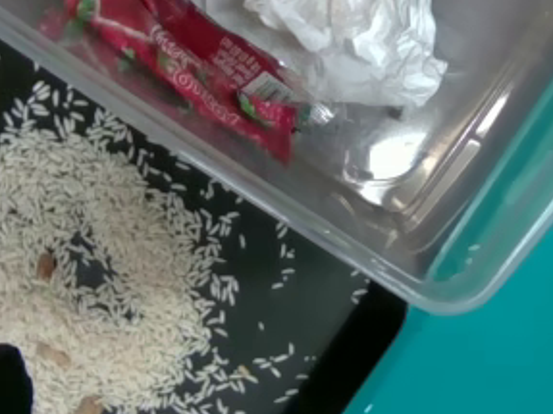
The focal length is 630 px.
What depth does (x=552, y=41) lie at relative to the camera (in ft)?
0.903

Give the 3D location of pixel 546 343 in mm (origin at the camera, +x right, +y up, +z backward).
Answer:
(134, -68, -304)

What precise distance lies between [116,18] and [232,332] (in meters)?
0.152

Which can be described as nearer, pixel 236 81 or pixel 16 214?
pixel 236 81

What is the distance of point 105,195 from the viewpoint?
0.298 metres

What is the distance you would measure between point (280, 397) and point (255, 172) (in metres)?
0.152

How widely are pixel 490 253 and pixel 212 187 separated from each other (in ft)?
0.456

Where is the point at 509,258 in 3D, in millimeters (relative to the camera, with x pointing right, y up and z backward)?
(74, -16, -193)

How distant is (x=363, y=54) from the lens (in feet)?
0.798

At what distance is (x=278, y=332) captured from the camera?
1.008ft

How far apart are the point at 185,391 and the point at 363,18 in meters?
0.194

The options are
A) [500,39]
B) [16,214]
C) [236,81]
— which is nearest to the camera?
[236,81]

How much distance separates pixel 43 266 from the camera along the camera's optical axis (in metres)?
0.303

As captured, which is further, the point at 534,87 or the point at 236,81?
the point at 534,87

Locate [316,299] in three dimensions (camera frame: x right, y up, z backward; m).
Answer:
(0.020, -0.044, -0.304)

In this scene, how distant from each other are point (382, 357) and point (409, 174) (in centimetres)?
8.6

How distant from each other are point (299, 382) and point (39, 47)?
0.198 meters

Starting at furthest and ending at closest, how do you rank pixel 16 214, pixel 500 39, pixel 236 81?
1. pixel 16 214
2. pixel 500 39
3. pixel 236 81

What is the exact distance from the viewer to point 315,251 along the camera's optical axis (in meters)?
0.300

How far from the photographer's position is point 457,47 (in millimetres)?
280

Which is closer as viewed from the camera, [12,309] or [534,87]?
[534,87]

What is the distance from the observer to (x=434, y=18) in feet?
0.909

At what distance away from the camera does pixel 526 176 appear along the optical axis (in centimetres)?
24.1
